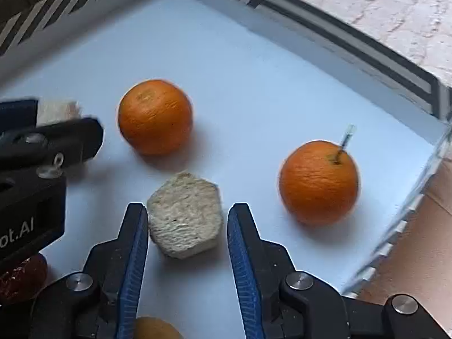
Input: Does the orange seen at (155, 111) have to move left or right to be centred horizontally in the picture?
(A) left (B) right
Output: B
Input: I'm curious, is the orange seen at (155, 111) narrower than 8 cm?
(A) Yes (B) No
Output: A
